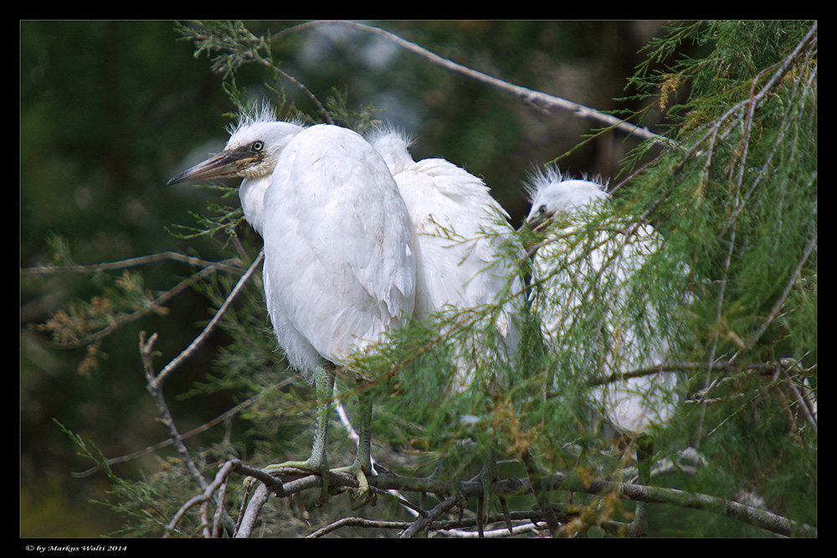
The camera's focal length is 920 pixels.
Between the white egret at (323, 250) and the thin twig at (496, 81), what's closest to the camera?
The white egret

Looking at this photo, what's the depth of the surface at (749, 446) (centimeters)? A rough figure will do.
Around 67 cm

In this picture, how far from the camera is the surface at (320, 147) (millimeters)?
Around 830 mm

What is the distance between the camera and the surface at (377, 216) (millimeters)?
Around 786 mm

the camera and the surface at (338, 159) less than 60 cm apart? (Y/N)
N

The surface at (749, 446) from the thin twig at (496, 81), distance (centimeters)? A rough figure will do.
Around 53 cm

